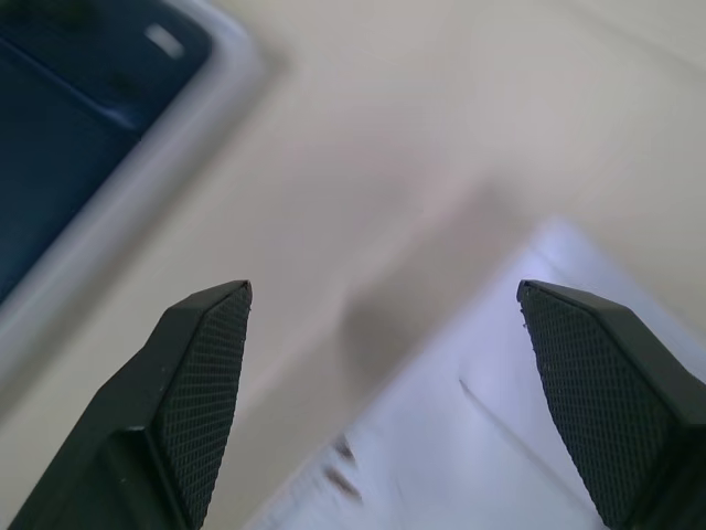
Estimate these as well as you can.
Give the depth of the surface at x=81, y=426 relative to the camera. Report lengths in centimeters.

5.7 cm

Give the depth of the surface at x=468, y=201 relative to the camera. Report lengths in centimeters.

14.7 cm

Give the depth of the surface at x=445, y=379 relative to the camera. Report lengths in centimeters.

12.8 cm

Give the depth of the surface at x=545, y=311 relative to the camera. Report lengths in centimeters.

9.1 cm

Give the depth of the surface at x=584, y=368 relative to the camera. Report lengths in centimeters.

7.5 cm

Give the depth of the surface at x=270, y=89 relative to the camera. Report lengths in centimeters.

15.4 cm

